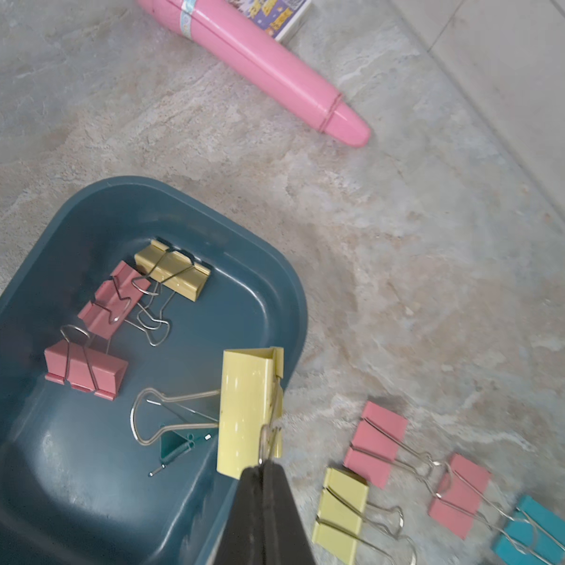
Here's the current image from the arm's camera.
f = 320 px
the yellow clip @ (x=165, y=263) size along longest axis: 52 mm.
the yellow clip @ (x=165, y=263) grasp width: 26 mm.
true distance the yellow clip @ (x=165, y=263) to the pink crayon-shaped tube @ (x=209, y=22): 183 mm.
